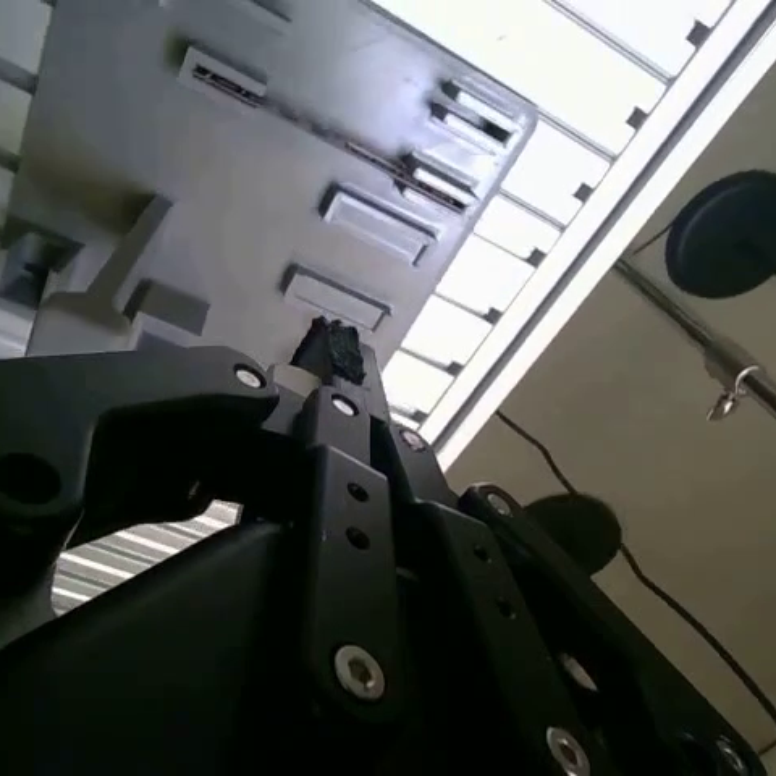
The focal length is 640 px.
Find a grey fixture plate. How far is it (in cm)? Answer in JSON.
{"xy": [118, 133], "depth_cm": 30.1}
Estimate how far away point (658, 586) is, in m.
1.692
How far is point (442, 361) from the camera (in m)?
0.384
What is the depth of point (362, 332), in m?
0.352
